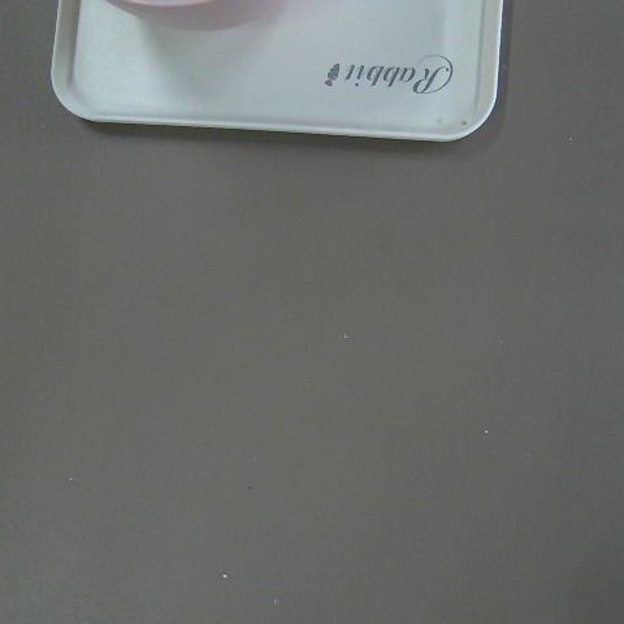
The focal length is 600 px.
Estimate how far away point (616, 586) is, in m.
0.40
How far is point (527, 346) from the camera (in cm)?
41.2
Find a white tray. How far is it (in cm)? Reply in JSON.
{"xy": [274, 79], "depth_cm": 42.4}
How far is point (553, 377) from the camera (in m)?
0.41
